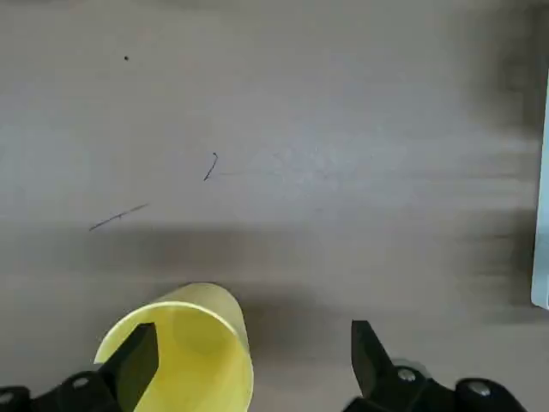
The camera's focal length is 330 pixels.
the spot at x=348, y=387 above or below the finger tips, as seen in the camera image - below
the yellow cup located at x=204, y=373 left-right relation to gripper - left
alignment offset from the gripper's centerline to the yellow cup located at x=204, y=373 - left: 3.8 centimeters, then down: 6.0 centimeters
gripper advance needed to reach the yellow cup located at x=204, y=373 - 5.3 centimeters
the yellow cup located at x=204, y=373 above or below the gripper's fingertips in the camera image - below
